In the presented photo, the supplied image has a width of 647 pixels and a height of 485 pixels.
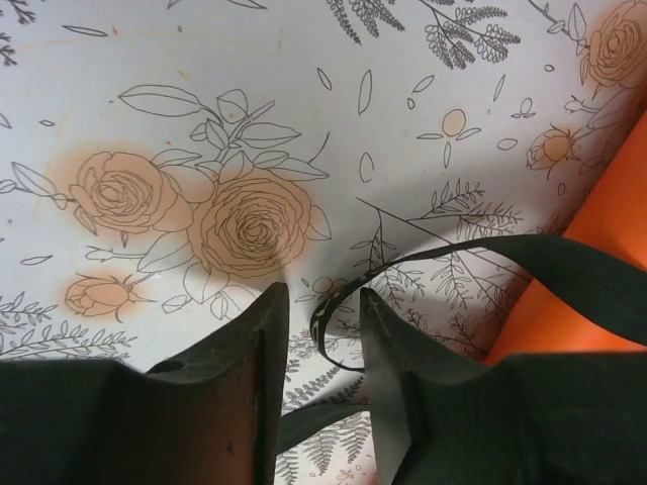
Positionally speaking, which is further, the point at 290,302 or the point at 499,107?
the point at 290,302

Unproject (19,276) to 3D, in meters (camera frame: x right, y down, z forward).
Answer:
(-0.094, 0.010, 0.122)

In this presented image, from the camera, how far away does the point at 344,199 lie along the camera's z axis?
13.9 centimetres

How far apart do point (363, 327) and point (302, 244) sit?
0.128 ft

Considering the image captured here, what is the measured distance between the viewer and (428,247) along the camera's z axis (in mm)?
161

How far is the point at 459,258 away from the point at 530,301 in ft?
0.11

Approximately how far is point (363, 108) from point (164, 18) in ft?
0.20

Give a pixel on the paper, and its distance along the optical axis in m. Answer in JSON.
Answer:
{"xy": [607, 202], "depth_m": 0.138}

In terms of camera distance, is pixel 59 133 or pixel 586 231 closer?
pixel 59 133

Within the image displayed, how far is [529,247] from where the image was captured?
15.8cm

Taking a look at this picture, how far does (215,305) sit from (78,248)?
0.05 meters

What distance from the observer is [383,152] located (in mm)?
134

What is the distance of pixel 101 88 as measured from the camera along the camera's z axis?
102mm

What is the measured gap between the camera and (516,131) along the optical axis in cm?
14.4

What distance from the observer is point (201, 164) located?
0.12 meters

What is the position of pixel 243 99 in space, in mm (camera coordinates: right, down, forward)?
(-22, -41, 113)

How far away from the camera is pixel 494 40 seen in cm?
12.4

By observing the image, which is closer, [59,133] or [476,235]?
[59,133]
